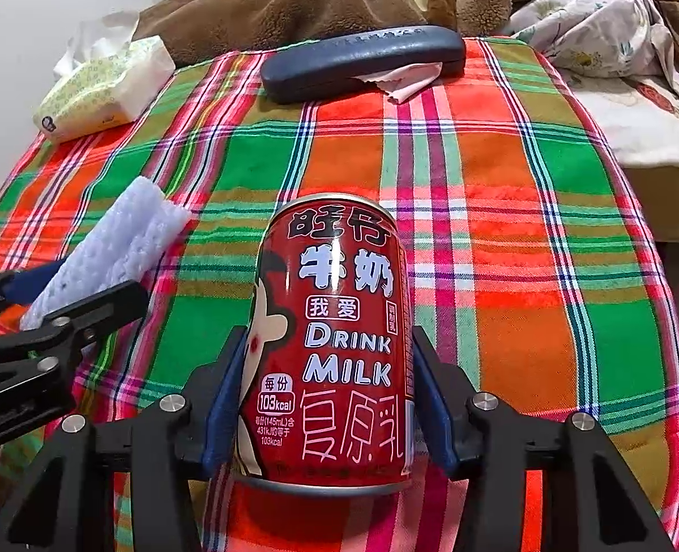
Along the viewing direction, how far away is the spot at pixel (307, 264)?
=> about 9.3 cm
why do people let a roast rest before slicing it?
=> resting helps the meat hold onto its juices so it stays moist when you cut it.
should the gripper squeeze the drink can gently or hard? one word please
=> gently
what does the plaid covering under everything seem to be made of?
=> woven fabric
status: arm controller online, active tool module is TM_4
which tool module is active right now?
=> the active tool module is TM_4.
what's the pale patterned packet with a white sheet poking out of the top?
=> a pack of tissues
What's the range from the camera to the red milk can at (332, 344)?
=> about 8.2 cm
